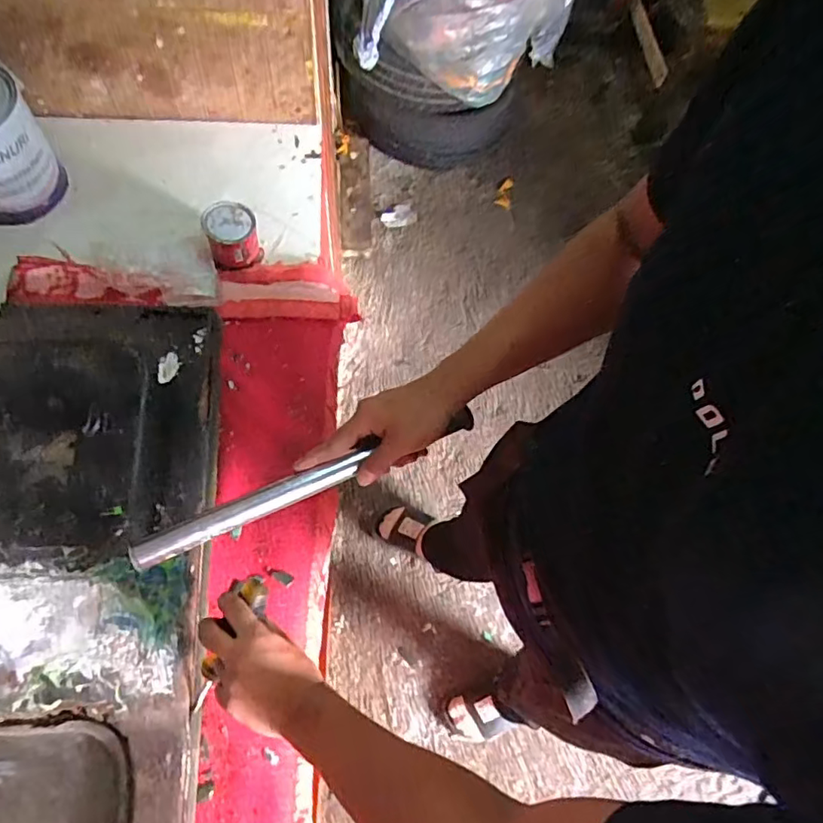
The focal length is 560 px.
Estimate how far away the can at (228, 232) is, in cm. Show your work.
Endpoints: (224, 201), (238, 270)
Real span ≈ 10.2 cm
Span in the image = √((238 − 224)² + (270 − 201)²) = 70 px
Distance = focal length × real span ÷ span in the image = 560 × 10.2 ÷ 70 = 81.6 cm
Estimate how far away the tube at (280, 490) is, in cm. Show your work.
Endpoints: (130, 558), (470, 410)
Real span ≈ 33.8 cm
Span in the image = √((470 − 130)² + (558 − 410)²) = 371 px
Distance = focal length × real span ÷ span in the image = 560 × 33.8 ÷ 371 = 51.0 cm
